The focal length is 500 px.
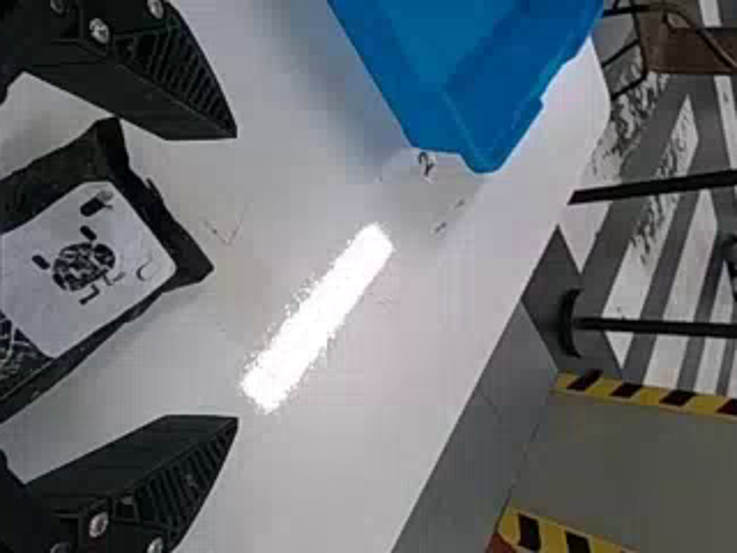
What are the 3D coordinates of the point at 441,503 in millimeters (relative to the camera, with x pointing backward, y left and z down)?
(-1602, -237, 736)

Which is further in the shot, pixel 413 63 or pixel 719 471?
pixel 719 471

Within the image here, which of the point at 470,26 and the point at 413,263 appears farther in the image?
the point at 470,26

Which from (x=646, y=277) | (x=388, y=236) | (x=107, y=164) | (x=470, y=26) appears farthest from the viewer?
(x=646, y=277)

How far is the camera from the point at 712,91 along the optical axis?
368.3 cm

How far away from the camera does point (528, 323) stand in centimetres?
196.3

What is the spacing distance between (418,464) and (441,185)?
240 millimetres

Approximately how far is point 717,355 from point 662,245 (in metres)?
1.628

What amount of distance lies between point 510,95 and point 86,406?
1.202 ft

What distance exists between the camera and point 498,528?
179.8 centimetres

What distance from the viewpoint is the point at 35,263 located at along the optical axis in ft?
0.719

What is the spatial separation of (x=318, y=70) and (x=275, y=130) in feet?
0.195

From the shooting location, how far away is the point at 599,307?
94.47 inches

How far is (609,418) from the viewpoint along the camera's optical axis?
183.3 centimetres

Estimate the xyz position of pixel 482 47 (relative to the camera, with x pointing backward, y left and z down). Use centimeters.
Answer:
(-46.3, -10.8, -21.7)

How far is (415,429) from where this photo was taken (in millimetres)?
416

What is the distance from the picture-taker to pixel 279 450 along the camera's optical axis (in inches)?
13.07

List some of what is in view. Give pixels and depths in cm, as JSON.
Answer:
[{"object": "packet", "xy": [93, 277], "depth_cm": 22.9}]
